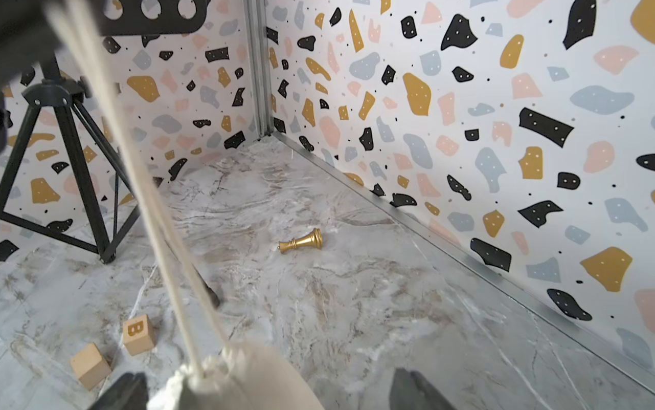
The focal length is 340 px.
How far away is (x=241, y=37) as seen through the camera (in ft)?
2.229

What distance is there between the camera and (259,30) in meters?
0.680

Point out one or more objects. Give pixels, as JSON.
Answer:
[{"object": "white drawstring", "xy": [135, 185]}]

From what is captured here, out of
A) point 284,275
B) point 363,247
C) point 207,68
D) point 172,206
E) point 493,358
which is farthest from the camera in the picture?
point 207,68

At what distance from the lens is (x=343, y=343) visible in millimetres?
435

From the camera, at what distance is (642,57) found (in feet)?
1.154

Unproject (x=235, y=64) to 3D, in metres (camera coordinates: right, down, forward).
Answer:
(-0.198, -0.278, 0.697)

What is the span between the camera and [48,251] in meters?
0.503

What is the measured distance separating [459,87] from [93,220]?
1.753ft

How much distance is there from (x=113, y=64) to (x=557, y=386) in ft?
2.444

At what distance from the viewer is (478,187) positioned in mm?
515

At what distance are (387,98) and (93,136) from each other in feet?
1.387

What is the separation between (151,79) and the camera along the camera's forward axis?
23.29 inches

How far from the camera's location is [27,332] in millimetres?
407

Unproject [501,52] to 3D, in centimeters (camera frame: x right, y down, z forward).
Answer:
(19.2, -16.1, 42.1)

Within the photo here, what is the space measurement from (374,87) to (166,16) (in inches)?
12.69

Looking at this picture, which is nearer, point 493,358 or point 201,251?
point 493,358

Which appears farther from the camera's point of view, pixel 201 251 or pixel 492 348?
pixel 201 251
